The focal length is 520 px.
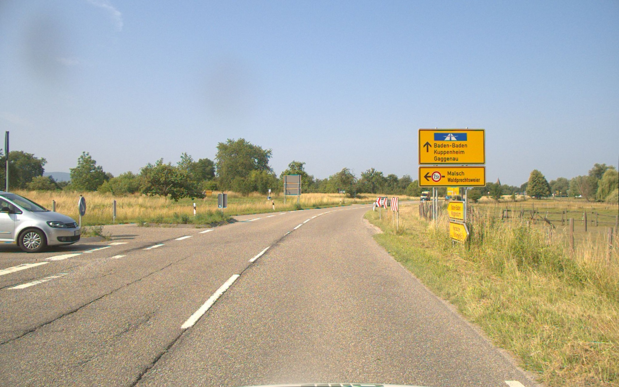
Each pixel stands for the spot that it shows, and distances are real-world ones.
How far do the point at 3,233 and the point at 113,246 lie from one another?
3.15 m

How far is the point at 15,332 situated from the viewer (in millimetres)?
5914

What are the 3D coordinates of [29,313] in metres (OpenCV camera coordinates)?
(-3.72, 1.53, 6.80)

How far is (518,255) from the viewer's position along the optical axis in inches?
448

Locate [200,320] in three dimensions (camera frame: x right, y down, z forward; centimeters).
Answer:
(-141, 153, 646)

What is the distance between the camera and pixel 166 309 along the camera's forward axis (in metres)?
7.08

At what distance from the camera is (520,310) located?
672cm

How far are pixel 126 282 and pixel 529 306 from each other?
21.9 feet

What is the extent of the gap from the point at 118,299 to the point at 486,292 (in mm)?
5400

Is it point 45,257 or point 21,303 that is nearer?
point 21,303

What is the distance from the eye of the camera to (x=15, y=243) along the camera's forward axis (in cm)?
1335

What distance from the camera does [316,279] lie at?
9.79 meters

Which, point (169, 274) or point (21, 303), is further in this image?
point (169, 274)

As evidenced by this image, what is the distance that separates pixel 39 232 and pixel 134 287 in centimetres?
624

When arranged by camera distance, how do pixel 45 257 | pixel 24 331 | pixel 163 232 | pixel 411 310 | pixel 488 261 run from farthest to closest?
pixel 163 232
pixel 45 257
pixel 488 261
pixel 411 310
pixel 24 331

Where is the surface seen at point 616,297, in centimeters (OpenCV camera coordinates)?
(550, 185, 946)

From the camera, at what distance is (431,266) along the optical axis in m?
11.0

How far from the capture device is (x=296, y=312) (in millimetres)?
7097

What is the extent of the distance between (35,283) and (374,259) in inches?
294

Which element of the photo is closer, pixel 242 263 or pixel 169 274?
pixel 169 274

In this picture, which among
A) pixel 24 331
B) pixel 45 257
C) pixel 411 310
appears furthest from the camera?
pixel 45 257

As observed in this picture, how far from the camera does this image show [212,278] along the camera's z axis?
386 inches

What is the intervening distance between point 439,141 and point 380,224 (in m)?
10.2
